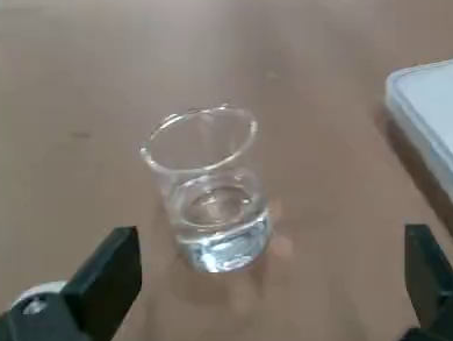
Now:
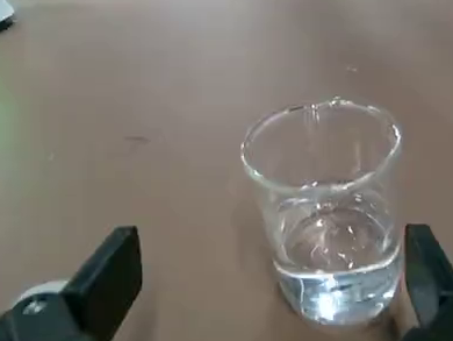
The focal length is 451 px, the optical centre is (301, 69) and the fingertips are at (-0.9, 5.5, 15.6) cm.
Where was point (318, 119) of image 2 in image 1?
[210, 121]
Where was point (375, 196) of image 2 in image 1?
[250, 176]
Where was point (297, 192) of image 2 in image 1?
[191, 176]
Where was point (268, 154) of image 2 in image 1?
[168, 148]
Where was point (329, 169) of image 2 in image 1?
[213, 157]
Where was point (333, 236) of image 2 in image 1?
[220, 208]
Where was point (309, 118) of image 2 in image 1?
[202, 120]
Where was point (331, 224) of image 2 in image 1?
[221, 198]
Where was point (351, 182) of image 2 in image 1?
[216, 164]
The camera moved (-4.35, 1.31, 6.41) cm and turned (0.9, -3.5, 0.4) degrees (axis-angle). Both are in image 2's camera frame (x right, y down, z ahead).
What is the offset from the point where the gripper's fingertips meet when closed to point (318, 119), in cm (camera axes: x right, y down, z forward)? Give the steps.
Match in image 1: (210, 121)
Lens distortion: small
With the camera's turn undone = (210, 121) rotated by (-0.9, 3.5, -0.4) degrees = (239, 128)
Shift in x = 239 − 318 = -79 px
Pixels from centre = 239 − 301 = -62 px
Depth = (focal length × move right − pixels from centre × move ahead) / shift = (451 × (-4.35) − (-62) × 6.41) / (-79) = (-1961.85 − (-397.42)) / (-79) = -1564.43 / (-79) = 19.8 cm
Right of the camera = (x − centre x) × depth / focal length = (318 − 301) × 19.8 / 451 = 0.7 cm
Down from the camera = (y − centre y) × depth / focal length = (119 − 69) × 19.8 / 451 = 2.2 cm
From the fingertips = (right, down, depth) − fingertips = (0.7, 2.2, 19.8) − (-0.9, 5.5, 15.6) = (1.6, -3.3, 4.2) cm
Would the fingertips close on that exact spot? no
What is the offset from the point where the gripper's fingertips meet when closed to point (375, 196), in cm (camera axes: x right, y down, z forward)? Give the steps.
Match in image 1: (250, 176)
Lens distortion: small
With the camera's turn undone = (250, 176) rotated by (-0.9, 3.5, -0.4) degrees = (278, 183)
Shift in x = 278 − 375 = -97 px
Pixels from centre = 278 − 301 = -23 px
Depth = (focal length × move right − pixels from centre × move ahead) / shift = (451 × (-4.35) − (-23) × 6.41) / (-97) = (-1961.85 − (-147.43)) / (-97) = -1814.42 / (-97) = 18.7 cm
Right of the camera = (x − centre x) × depth / focal length = (375 − 301) × 18.7 / 451 = 3.1 cm
Down from the camera = (y − centre y) × depth / focal length = (196 − 69) × 18.7 / 451 = 5.3 cm
From the fingertips = (right, down, depth) − fingertips = (3.1, 5.3, 18.7) − (-0.9, 5.5, 15.6) = (4.0, -0.2, 3.1) cm
Would the fingertips close on that exact spot? no
